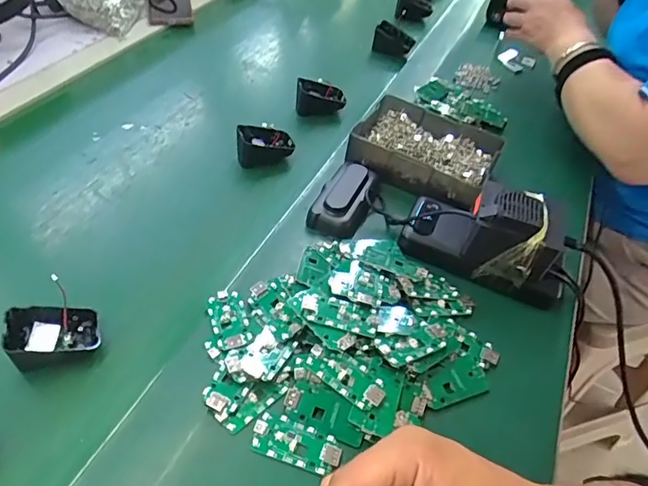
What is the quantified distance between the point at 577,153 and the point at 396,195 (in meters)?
0.262

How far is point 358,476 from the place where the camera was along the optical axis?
0.245m

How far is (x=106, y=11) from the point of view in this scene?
78.7cm

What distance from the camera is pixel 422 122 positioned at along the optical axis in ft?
2.102

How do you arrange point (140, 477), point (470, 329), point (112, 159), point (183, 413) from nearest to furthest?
point (140, 477) → point (183, 413) → point (470, 329) → point (112, 159)

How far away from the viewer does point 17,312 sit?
1.219 feet

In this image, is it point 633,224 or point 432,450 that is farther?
point 633,224

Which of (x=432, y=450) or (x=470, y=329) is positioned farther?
(x=470, y=329)

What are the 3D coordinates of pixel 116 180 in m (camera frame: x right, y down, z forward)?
(-0.240, -0.073, 0.555)

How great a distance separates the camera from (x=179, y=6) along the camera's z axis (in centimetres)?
99.6

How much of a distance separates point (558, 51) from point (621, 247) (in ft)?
0.916

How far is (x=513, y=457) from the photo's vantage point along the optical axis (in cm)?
40.1

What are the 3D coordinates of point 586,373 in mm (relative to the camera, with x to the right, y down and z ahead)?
(434, 217, 866)

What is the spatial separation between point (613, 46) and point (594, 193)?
0.189m

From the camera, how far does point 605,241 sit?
720 mm

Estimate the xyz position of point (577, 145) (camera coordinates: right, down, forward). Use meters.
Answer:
(0.328, -0.127, 0.677)

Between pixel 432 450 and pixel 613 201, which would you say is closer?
pixel 432 450

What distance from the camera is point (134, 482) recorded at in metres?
0.327

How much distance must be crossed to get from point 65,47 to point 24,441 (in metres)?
0.647

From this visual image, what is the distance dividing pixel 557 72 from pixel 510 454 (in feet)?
1.681

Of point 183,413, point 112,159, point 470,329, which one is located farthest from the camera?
point 112,159

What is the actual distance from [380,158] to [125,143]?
0.313 m

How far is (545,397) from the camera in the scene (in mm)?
428
